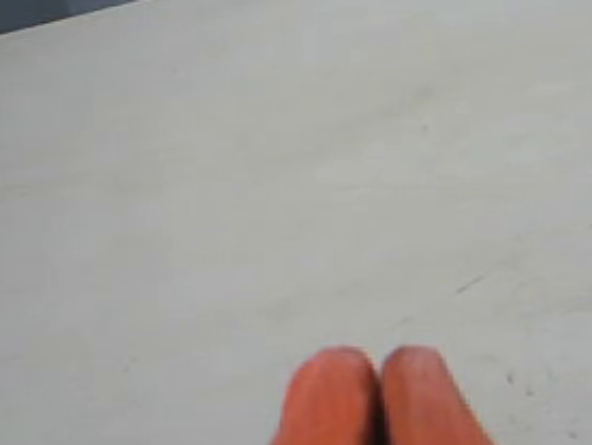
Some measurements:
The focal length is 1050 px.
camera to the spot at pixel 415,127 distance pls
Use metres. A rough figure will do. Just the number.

0.48

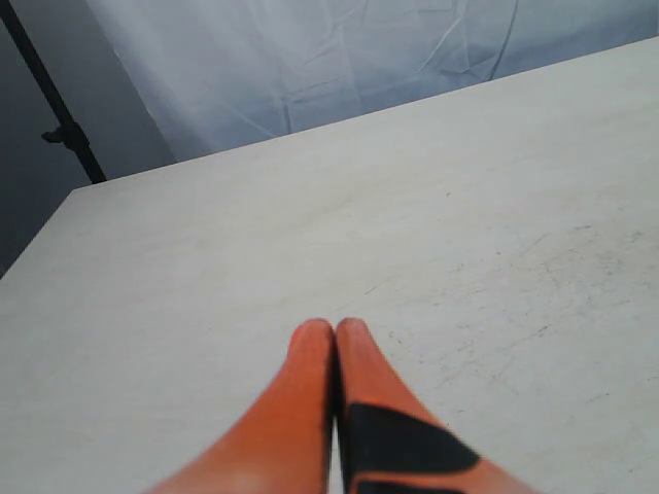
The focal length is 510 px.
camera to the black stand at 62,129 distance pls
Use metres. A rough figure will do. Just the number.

0.75

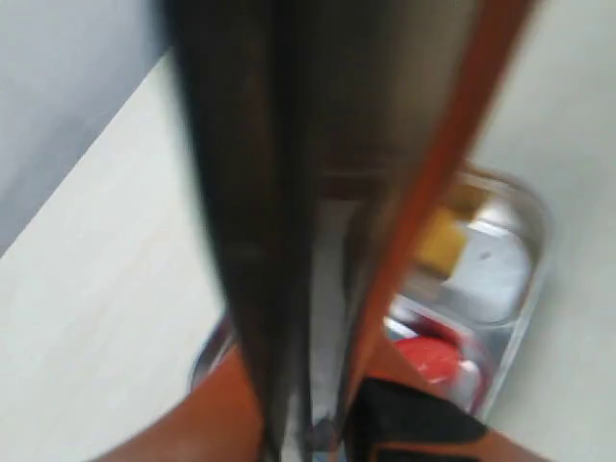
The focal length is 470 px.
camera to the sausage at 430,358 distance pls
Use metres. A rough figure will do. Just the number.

0.27

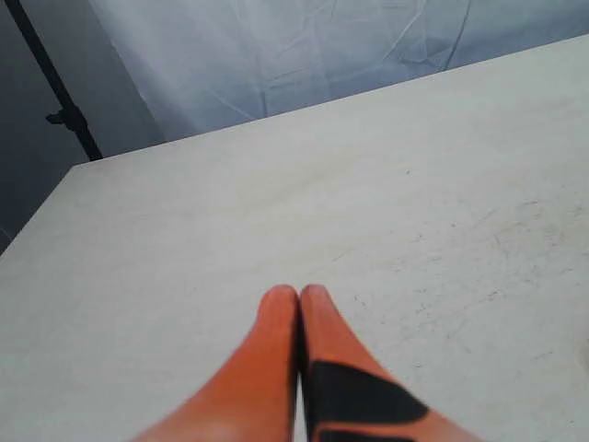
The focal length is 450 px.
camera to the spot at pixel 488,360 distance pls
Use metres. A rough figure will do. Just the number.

0.28

